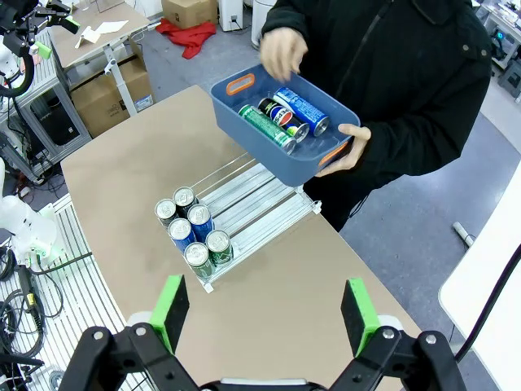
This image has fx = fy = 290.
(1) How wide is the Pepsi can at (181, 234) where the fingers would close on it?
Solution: My estimate is 6.4 centimeters.
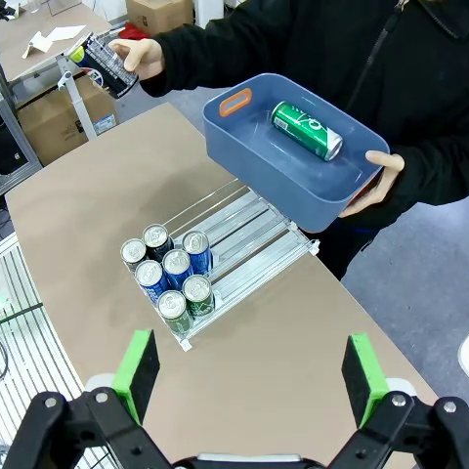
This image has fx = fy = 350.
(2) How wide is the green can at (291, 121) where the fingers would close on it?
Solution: My estimate is 5.2 centimeters.
